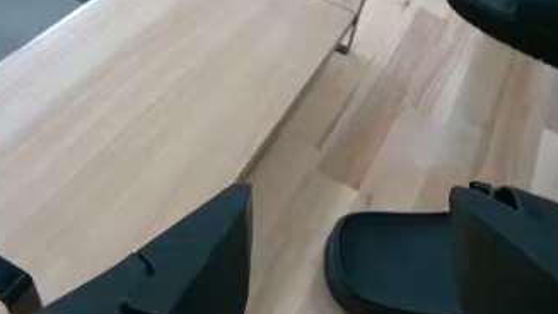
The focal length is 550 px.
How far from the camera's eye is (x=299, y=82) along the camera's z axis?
457 mm

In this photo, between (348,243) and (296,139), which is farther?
(296,139)

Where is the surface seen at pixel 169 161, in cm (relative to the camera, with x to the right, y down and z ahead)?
(-7.6, 0.2, 39.6)

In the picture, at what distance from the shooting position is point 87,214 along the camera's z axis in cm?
36.4

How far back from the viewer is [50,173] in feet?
1.238

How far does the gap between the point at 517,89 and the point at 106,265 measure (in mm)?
440

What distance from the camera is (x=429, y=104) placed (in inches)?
20.83

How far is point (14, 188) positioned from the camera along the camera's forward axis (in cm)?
36.7

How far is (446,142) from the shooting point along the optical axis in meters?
0.500

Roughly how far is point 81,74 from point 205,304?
39.3cm

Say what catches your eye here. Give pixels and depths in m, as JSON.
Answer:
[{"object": "shelf board", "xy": [135, 96], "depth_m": 0.427}]

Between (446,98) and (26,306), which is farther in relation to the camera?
(446,98)

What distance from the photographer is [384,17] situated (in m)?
0.614

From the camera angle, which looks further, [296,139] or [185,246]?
[296,139]

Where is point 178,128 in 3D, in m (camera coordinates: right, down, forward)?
(-0.074, -0.022, 0.415)

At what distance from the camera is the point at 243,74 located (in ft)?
1.495

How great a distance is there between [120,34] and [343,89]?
208mm

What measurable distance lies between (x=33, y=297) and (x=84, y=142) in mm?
231
